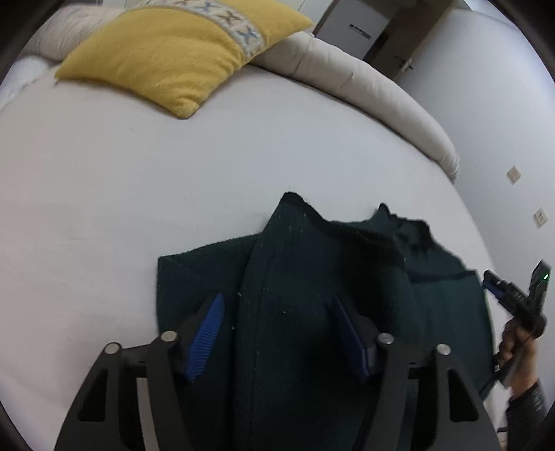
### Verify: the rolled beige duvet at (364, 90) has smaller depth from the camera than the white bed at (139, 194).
No

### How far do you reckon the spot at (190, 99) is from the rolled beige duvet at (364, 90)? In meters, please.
Approx. 0.471 m

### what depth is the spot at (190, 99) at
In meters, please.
Approx. 0.196 m

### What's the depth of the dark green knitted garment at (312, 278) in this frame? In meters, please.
Approx. 0.141 m

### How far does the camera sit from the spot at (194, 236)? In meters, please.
Approx. 0.135 m

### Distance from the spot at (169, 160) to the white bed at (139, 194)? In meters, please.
Approx. 0.046 m

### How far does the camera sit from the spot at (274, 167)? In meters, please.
Approx. 0.206 m

